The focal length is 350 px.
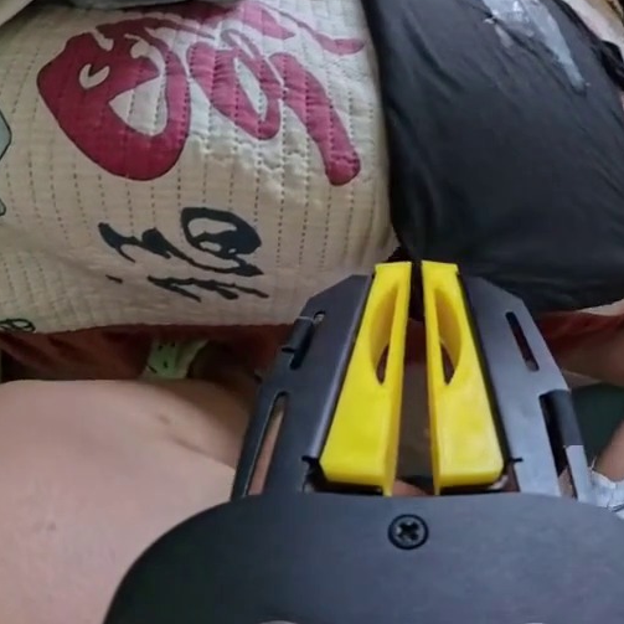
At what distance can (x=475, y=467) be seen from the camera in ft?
0.20

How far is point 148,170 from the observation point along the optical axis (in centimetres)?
18.6

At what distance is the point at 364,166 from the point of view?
0.728ft

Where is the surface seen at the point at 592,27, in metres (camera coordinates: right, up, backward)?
(0.772, 0.838, -0.560)

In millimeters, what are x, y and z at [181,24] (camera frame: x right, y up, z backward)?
(-113, 199, -199)

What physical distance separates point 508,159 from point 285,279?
0.715ft

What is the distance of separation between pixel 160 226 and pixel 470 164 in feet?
0.76

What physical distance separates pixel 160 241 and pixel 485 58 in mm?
363

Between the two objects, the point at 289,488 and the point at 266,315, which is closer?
the point at 289,488

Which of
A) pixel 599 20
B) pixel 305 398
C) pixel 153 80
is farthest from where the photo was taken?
pixel 599 20

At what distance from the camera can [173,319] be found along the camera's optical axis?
33.9cm

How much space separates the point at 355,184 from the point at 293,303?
0.12m

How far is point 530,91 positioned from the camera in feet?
0.96

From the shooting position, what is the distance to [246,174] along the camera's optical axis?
0.661ft

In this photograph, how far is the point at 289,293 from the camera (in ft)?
0.96

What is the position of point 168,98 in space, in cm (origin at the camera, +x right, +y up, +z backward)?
(-9.4, 12.0, -18.1)

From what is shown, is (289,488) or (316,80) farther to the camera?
(316,80)

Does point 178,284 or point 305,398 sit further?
point 178,284

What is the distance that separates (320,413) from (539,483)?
0.05 m

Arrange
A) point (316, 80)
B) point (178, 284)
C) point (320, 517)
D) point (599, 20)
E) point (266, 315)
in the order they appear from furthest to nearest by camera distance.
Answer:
point (599, 20) → point (266, 315) → point (178, 284) → point (316, 80) → point (320, 517)

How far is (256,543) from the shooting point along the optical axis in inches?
2.13

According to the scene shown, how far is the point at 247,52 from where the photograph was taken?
202 mm

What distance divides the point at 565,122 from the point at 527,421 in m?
0.43
